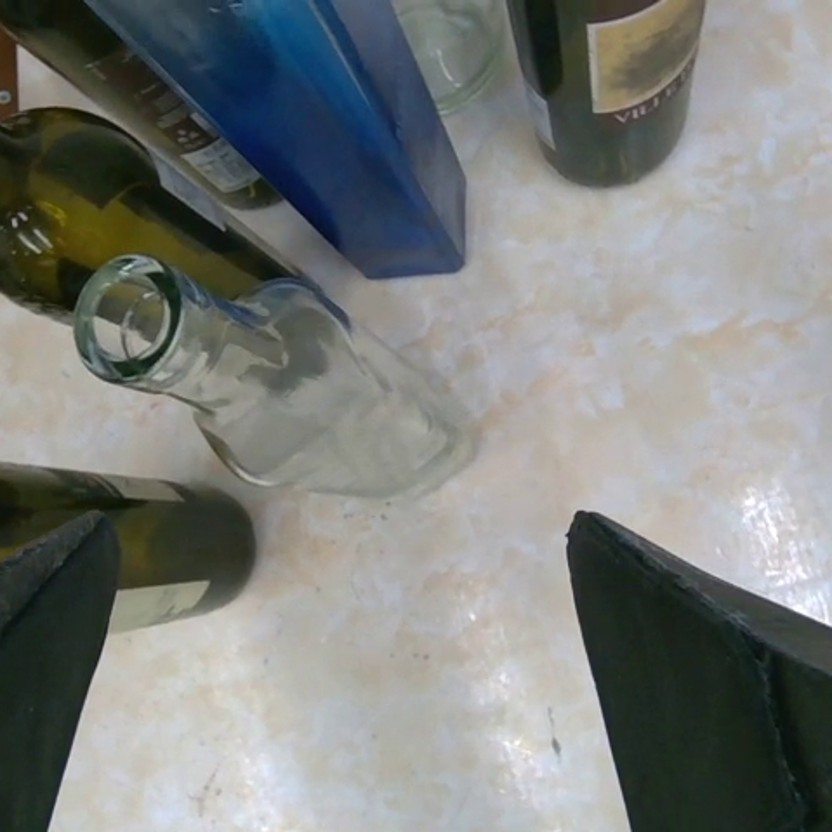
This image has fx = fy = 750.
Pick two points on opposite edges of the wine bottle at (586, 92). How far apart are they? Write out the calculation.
Real span: about 6.7 cm
Edge pixels: (528, 92), (688, 92)
Span in pixels = 688 - 528 = 160 px
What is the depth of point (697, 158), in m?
0.379
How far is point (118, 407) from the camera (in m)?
0.471
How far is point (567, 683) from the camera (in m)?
0.367
